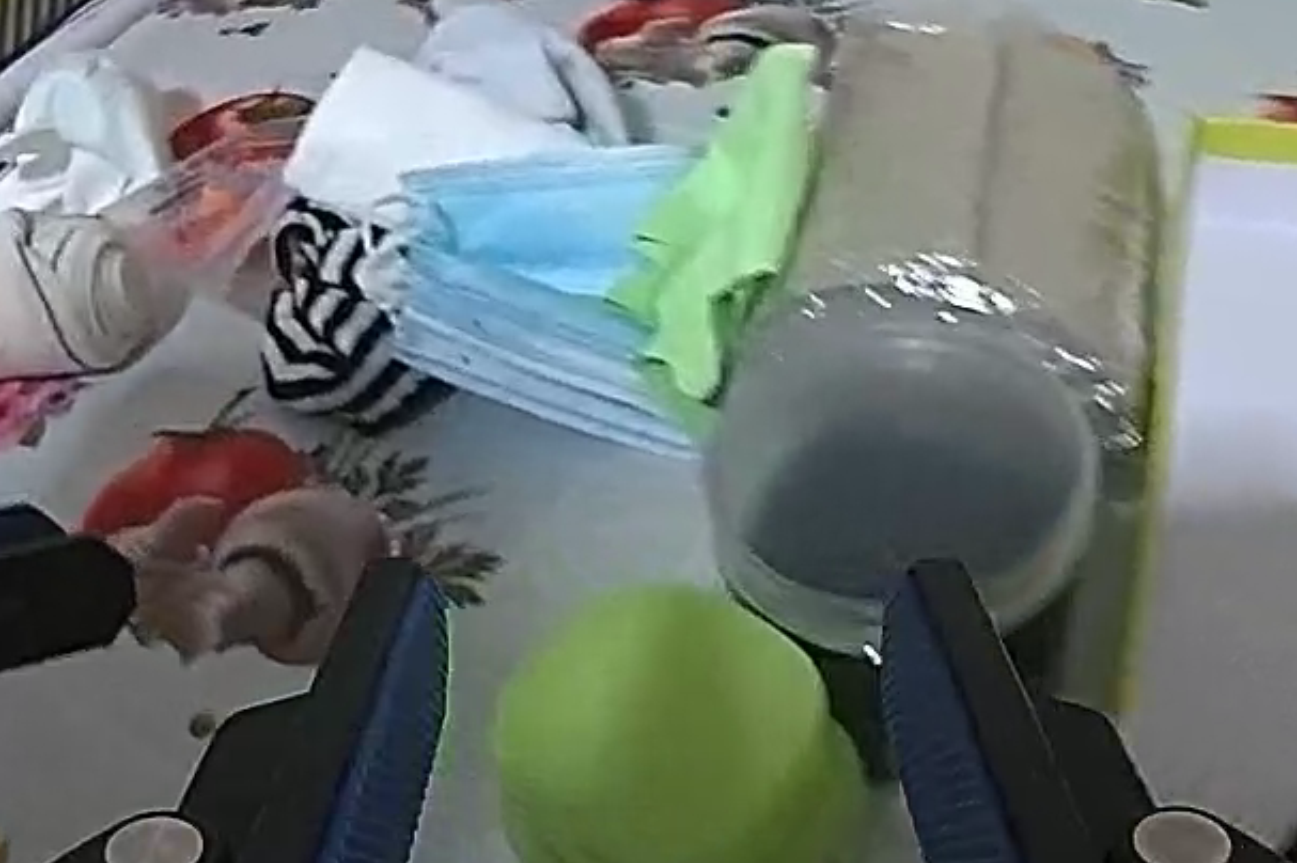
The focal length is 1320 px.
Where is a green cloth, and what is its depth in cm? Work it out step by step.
Pixel: (714, 244)
Edge pixels: (648, 370), (810, 50)
Size in pixels = sqrt((810 - 648)**2 + (370 - 50)**2) = 359 px
True size ~ 8.6 cm
Depth = focal length * true size / size in pixels = 1320 * 8.6 / 359 = 31.6 cm
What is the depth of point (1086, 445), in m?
0.220
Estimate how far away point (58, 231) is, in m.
0.365
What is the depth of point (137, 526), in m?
0.324
